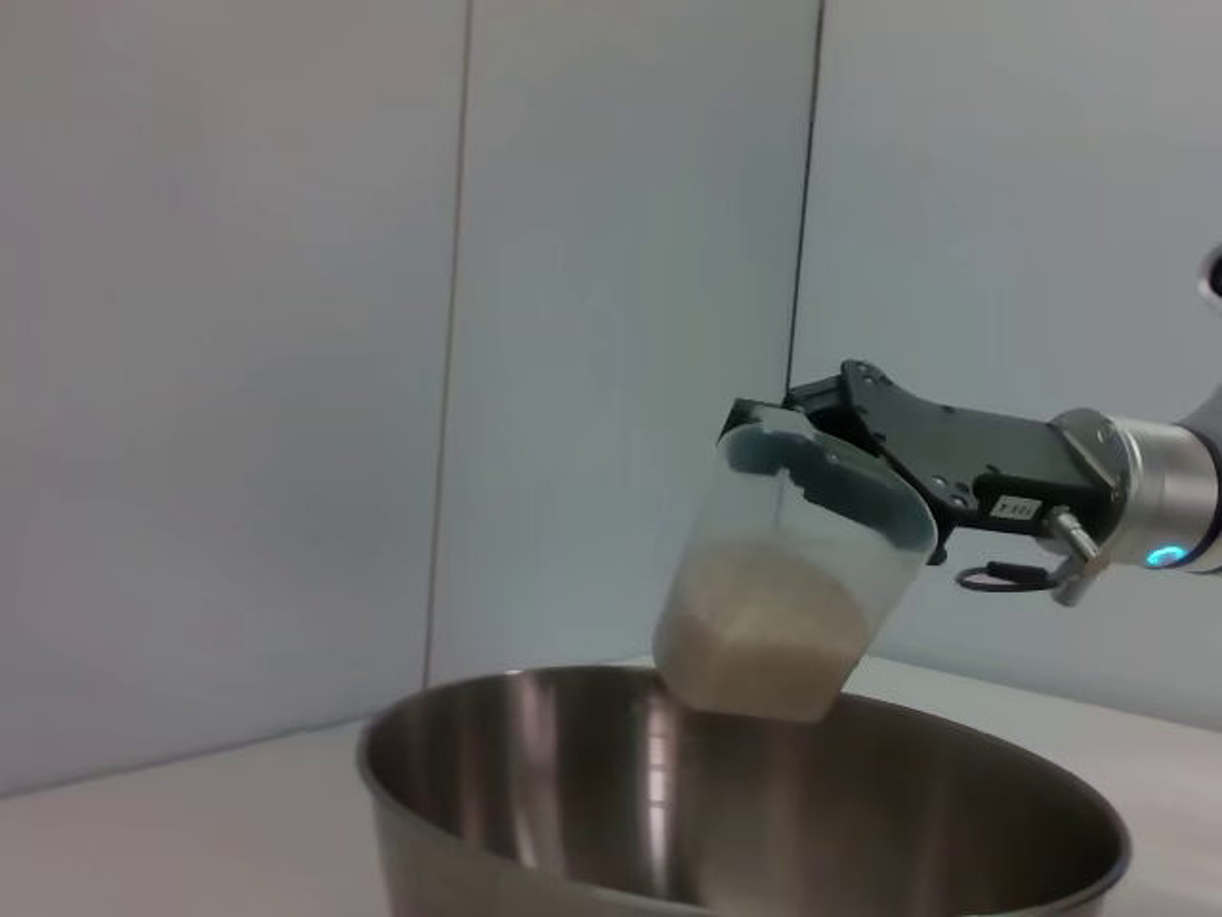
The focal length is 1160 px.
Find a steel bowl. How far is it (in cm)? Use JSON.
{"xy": [548, 791], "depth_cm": 41.7}
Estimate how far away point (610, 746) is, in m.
0.433
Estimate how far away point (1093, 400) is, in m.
0.845
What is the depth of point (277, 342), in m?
0.590
